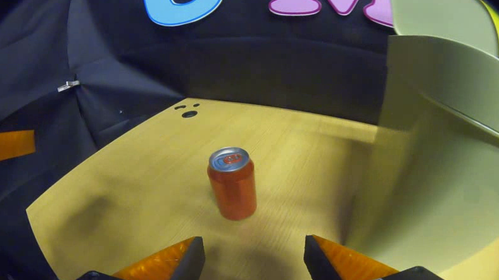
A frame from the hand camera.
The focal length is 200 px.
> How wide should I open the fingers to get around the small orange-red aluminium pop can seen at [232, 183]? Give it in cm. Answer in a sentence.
Width-wise, the small orange-red aluminium pop can seen at [232, 183] comes in at 5.9 centimetres.
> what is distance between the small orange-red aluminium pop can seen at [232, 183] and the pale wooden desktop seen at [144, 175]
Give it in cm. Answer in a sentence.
The distance separating the small orange-red aluminium pop can seen at [232, 183] and the pale wooden desktop seen at [144, 175] is roughly 28.0 centimetres.
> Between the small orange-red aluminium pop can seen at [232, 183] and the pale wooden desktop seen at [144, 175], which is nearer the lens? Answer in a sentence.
Of the pale wooden desktop seen at [144, 175] and the small orange-red aluminium pop can seen at [232, 183], nearest the camera position is the small orange-red aluminium pop can.
